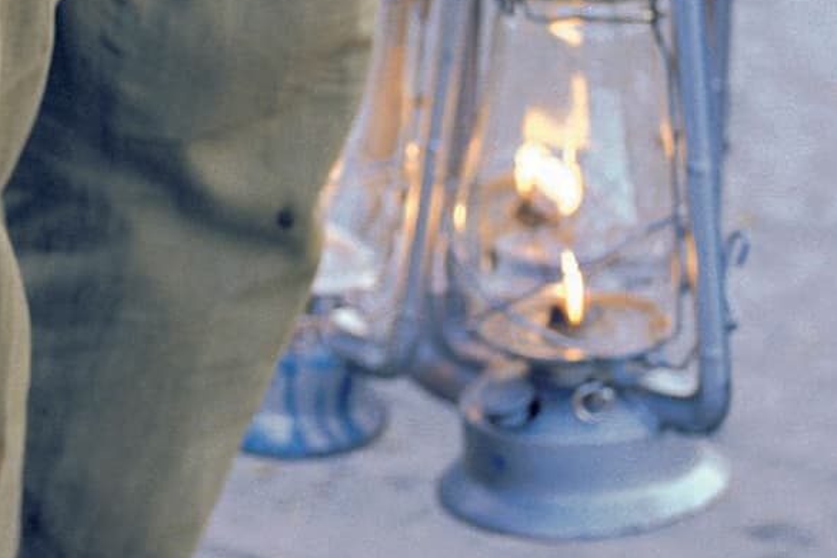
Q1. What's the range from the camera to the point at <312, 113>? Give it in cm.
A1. Around 151.3 cm

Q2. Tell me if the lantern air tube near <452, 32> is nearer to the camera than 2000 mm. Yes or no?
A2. Yes

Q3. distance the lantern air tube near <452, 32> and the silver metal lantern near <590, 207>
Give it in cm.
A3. Around 12.0 cm

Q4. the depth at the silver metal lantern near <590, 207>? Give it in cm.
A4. Around 171.4 cm

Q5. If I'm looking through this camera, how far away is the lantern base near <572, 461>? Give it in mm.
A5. Around 1714 mm

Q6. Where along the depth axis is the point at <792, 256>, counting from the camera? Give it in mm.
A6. Around 2277 mm

